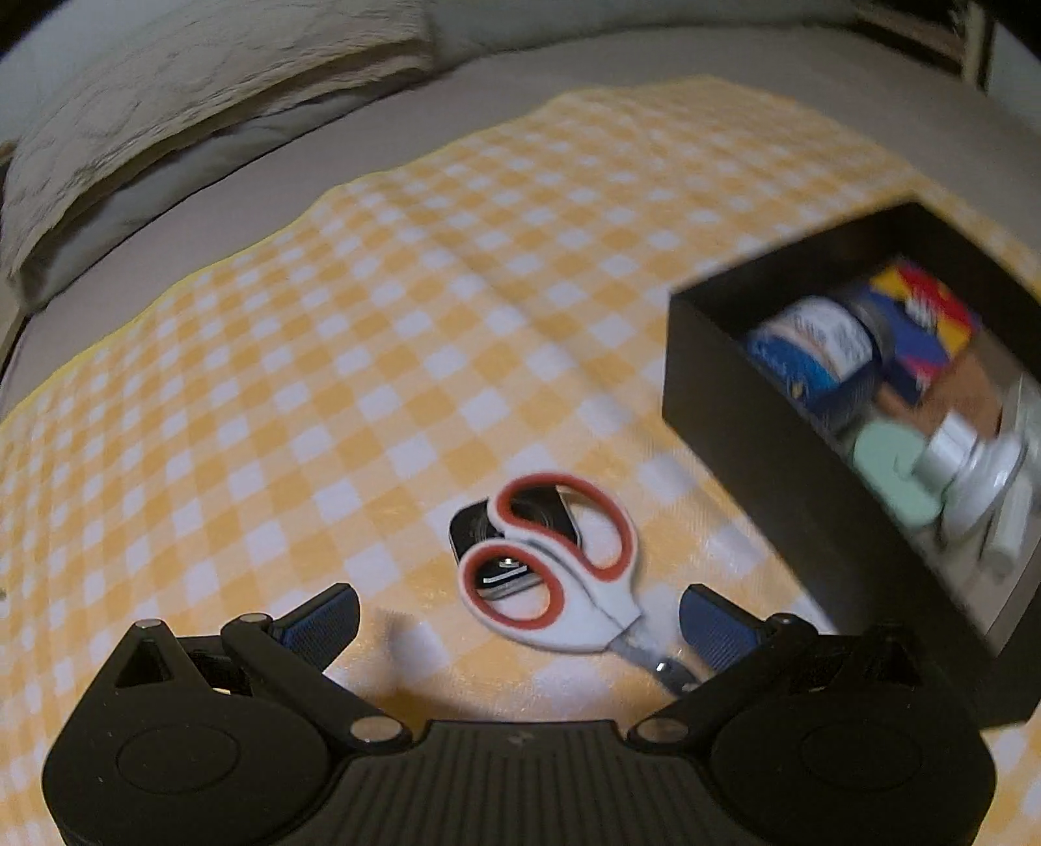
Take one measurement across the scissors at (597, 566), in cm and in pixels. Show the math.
Real size ≈ 5.4 cm
Endpoints: (568, 652), (619, 503)
Apparent size = √((619 - 568)² + (652 - 503)²) = 157 px
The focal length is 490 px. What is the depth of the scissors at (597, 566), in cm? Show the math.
Depth = focal length × real size / apparent size = 490 × 5.4 / 157 = 16.9 cm
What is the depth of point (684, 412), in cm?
18.4
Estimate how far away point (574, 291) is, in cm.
24.9
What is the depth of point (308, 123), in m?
0.495
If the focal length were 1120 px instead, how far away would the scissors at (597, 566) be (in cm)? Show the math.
Depth = focal length × real size / apparent size = 1120 × 5.4 / 157 = 38.5 cm
